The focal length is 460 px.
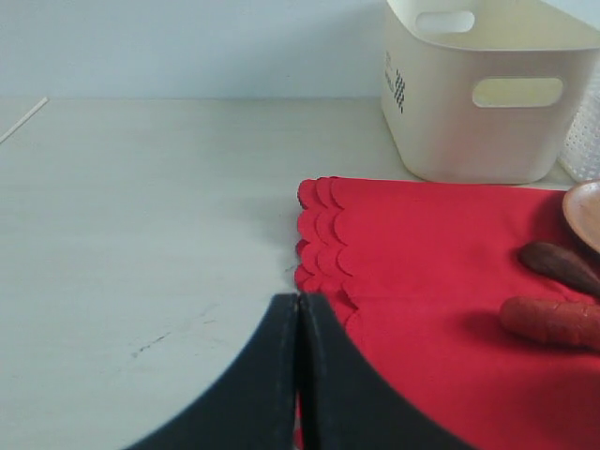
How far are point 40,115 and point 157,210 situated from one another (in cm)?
29.9

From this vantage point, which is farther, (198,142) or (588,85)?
(198,142)

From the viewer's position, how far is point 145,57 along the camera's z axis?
0.635 metres

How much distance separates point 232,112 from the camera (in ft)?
2.067

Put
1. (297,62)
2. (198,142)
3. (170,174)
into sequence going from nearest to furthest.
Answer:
(170,174)
(198,142)
(297,62)

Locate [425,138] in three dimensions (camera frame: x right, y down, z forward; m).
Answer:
(0.126, -0.066, 0.460)

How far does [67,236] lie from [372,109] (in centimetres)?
41.3

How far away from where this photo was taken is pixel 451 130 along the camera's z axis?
0.438 m

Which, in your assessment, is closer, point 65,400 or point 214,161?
point 65,400

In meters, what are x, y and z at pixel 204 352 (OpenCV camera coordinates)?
(-0.064, 0.101, 0.316)

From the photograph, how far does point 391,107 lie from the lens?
547 mm

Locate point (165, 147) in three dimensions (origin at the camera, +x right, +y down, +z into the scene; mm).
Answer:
(-158, -67, 549)

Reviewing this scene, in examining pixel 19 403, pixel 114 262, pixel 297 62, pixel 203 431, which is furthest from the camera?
pixel 297 62

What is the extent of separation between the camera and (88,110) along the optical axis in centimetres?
63.7

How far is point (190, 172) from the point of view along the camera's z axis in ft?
1.655

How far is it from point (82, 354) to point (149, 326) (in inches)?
1.77

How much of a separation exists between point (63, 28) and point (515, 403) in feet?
2.141

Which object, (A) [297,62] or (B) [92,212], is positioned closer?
(B) [92,212]

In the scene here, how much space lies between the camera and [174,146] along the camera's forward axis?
0.552m

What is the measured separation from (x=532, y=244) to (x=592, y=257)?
49 millimetres

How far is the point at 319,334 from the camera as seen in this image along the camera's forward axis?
93 mm

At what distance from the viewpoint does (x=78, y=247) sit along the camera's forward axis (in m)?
0.405

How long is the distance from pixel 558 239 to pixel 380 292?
0.571 ft
